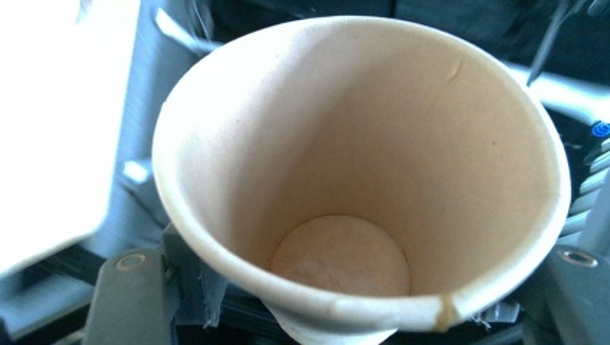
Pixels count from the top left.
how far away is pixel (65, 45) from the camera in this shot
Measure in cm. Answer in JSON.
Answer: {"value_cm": 28.0}
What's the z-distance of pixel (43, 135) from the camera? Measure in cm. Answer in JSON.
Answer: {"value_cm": 28.8}
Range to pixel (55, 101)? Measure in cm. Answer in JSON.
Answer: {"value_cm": 28.9}
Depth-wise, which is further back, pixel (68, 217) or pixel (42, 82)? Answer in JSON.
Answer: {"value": "pixel (68, 217)"}
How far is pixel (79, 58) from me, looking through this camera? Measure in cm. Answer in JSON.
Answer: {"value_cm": 30.2}
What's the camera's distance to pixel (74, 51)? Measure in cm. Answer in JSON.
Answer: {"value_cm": 29.2}
